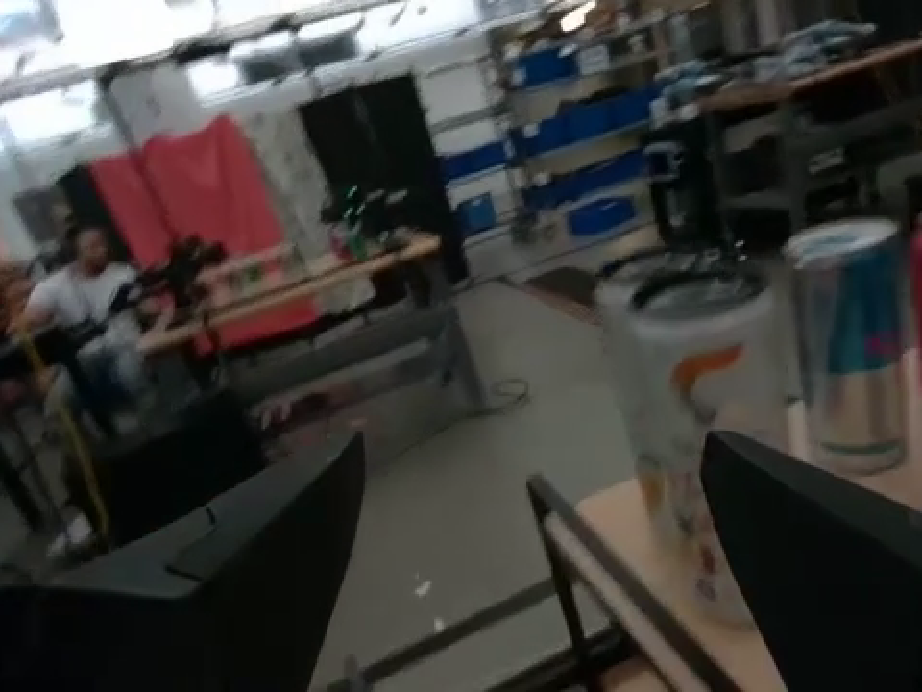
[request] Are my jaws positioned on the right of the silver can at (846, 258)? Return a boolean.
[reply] false
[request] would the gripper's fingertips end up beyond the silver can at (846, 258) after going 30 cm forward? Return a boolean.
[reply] true
